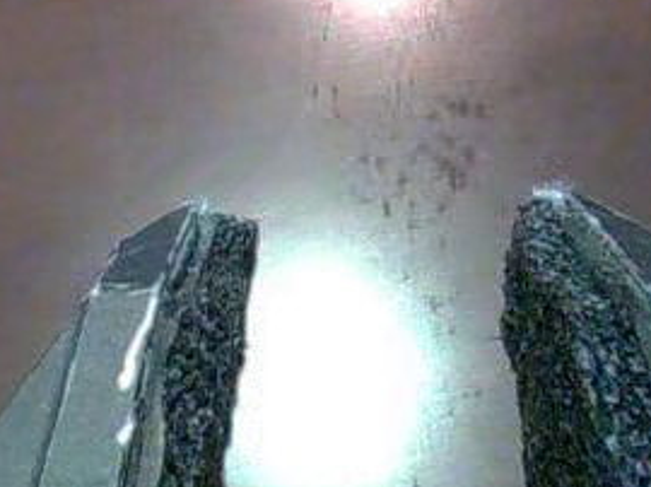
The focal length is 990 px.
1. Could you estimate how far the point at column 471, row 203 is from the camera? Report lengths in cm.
22.4 centimeters
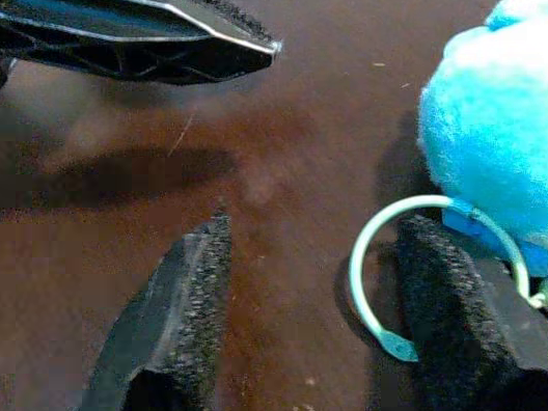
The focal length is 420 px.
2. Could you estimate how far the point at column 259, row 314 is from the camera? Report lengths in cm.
11.1 centimeters
